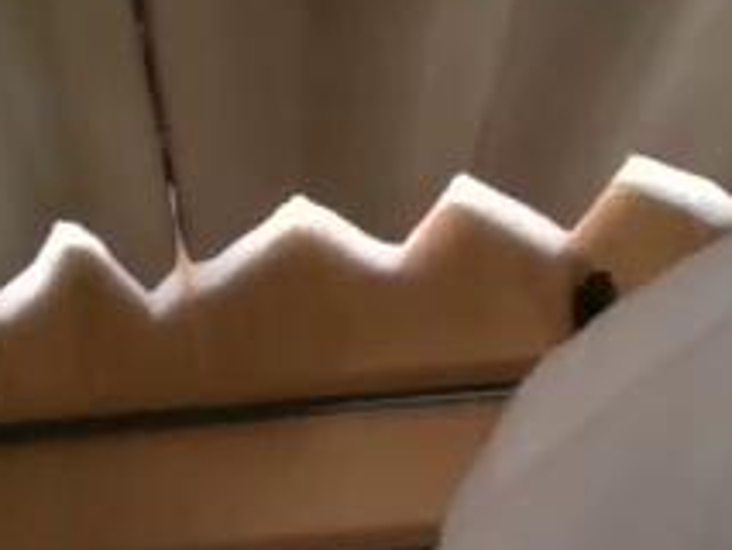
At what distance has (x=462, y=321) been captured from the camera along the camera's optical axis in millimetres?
1154

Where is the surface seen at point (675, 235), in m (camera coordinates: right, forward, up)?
(0.327, 1.220, 0.039)

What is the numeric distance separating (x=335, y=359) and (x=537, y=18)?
397 mm

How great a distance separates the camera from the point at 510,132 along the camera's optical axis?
3.433 feet

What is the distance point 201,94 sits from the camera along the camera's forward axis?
2.947 ft

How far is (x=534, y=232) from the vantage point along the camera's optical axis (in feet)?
3.94

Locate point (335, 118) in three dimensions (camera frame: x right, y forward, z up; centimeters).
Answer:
(-2.8, 99.7, 13.4)

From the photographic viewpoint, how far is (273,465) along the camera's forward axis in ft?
3.51

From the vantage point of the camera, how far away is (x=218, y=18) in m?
0.83

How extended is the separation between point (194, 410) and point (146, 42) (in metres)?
0.39

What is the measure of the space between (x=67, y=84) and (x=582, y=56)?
41.0 centimetres

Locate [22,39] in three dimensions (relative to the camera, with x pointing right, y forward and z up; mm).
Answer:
(-256, 843, 174)

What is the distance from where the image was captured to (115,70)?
2.819 feet

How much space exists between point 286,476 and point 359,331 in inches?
6.67

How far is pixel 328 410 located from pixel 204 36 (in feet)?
1.35

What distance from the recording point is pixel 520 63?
3.109ft

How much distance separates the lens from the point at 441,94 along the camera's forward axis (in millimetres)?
962

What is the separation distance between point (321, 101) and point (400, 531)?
403 millimetres
